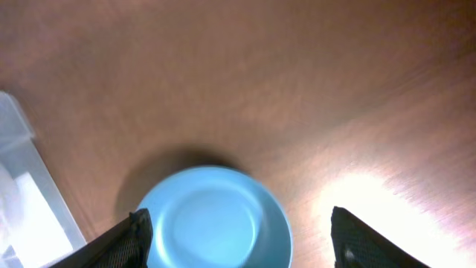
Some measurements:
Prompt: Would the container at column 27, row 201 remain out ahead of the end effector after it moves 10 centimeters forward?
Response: yes

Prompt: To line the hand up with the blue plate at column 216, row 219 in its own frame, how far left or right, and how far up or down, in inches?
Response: Aligning the claw with the blue plate at column 216, row 219 in the gripper's frame takes 1.1 inches to the left and 7.1 inches down.

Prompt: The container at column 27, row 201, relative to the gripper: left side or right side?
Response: Pretty sure it's left.

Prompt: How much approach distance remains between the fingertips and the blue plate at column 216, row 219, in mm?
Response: 186 millimeters along the approach axis.

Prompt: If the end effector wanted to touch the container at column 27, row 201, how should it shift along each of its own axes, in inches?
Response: In the end effector's own frame, reaching the container at column 27, row 201 takes a move of 11.3 inches to the left, 5.9 inches down and 7.3 inches forward.

